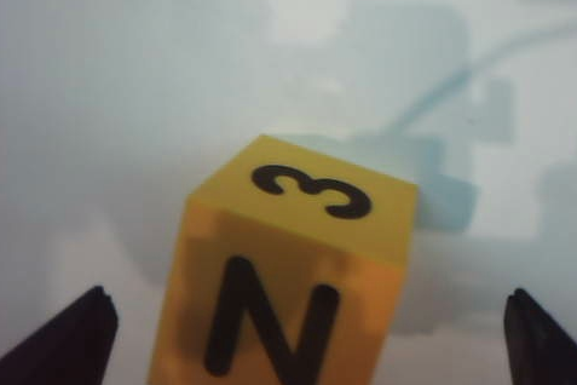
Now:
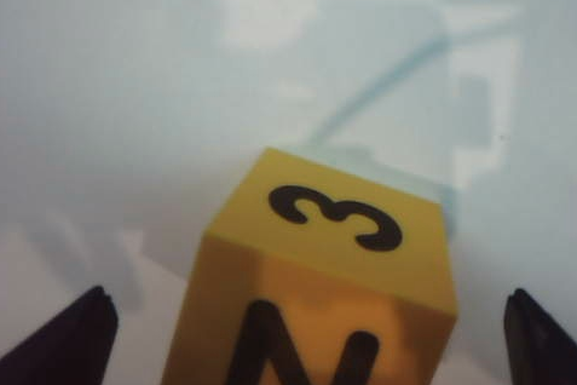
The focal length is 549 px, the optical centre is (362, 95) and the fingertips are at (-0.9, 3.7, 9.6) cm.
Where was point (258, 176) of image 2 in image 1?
[245, 157]
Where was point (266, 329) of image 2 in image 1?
[243, 282]
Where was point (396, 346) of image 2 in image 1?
[355, 299]
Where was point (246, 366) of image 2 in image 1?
[227, 317]
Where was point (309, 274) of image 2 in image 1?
[277, 233]
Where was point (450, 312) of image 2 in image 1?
[401, 268]
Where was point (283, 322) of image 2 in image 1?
[257, 276]
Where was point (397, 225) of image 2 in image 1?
[368, 199]
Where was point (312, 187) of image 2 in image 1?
[294, 166]
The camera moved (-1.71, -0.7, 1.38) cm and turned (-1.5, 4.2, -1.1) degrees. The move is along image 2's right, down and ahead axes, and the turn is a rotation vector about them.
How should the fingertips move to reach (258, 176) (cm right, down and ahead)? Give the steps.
Same point in image 1: (245, 157)
Lens distortion: small
Corrected for the turn = (245, 157) rotated by (1.5, -4.2, 1.1) degrees = (201, 141)
Disparity in x = 201 - 258 = -57 px
Pixels from centre = 201 - 362 = -161 px
Depth = (focal length · move right - pixels from centre · move ahead) / disparity = (549 · (-1.71) - (-161) · 1.38) / (-57) = (-938.79 - (-222.18)) / (-57) = -716.61 / (-57) = 12.6 cm
Right of the camera = (x - centre x) · depth / focal length = (258 - 362) · 12.6 / 549 = -2.4 cm
Down from the camera = (y - centre y) · depth / focal length = (176 - 95) · 12.6 / 549 = 1.9 cm
Offset = (right, down, depth) - fingertips = (-2.4, 1.9, 12.6) - (-0.9, 3.7, 9.6) = (-1.5, -1.8, 3.0) cm
If I closed now, would that point be between the fingertips? no
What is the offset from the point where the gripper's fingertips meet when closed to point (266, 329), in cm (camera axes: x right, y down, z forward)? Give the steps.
Same point in image 1: (243, 282)
Lens distortion: small
Corrected for the turn = (243, 282) rotated by (1.5, -4.2, 1.1) degrees = (198, 267)
Disparity in x = 198 - 266 = -68 px
Pixels from centre = 198 - 362 = -164 px
Depth = (focal length · move right - pixels from centre · move ahead) / disparity = (549 · (-1.71) - (-164) · 1.38) / (-68) = (-938.79 - (-226.32)) / (-68) = -712.47 / (-68) = 10.5 cm
Right of the camera = (x - centre x) · depth / focal length = (266 - 362) · 10.5 / 549 = -1.8 cm
Down from the camera = (y - centre y) · depth / focal length = (329 - 95) · 10.5 / 549 = 4.5 cm
Offset = (right, down, depth) - fingertips = (-1.8, 4.5, 10.5) - (-0.9, 3.7, 9.6) = (-0.9, 0.8, 0.9) cm
If I closed now, would that point be between the fingertips? maybe
